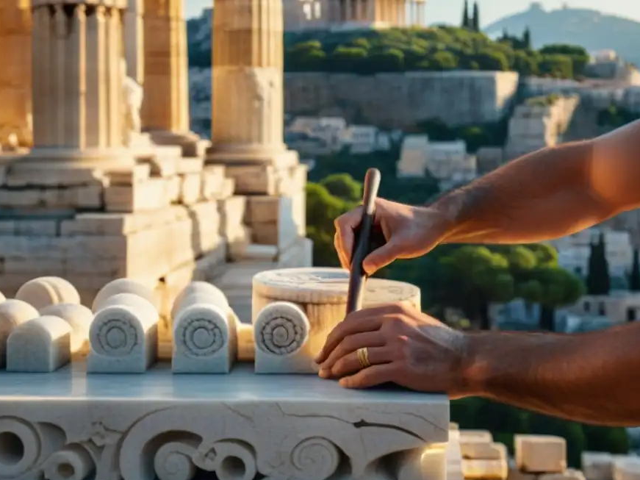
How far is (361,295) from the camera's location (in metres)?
2.99

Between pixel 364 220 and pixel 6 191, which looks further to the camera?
pixel 6 191

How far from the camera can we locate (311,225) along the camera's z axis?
32781 millimetres

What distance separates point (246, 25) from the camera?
1499cm

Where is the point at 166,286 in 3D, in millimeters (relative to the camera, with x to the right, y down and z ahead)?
(-1377, 415, 10717)

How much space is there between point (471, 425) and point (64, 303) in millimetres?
30912

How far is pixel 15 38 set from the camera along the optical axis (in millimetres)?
15089

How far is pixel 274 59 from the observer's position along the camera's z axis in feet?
50.0

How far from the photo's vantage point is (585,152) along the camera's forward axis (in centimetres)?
316

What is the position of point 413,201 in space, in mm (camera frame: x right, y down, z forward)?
(5534, -2309, 70785)

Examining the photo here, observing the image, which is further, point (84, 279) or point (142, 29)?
point (142, 29)

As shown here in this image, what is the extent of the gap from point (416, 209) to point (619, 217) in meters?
76.3

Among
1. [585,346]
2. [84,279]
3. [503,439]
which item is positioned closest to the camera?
[585,346]

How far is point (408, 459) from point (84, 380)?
0.87 metres

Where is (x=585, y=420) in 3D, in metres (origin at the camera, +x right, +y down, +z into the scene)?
(0.54, 0.37, 2.44)

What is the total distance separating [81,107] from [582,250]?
5973 centimetres

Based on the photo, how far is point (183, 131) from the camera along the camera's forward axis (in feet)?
51.0

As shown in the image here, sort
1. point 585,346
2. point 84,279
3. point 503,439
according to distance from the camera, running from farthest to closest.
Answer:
point 503,439, point 84,279, point 585,346

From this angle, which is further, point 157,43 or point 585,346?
point 157,43

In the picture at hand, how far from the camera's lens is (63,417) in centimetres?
279

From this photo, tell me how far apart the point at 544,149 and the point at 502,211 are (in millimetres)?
204

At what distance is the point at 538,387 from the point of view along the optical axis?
240cm

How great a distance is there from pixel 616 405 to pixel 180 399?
102 cm
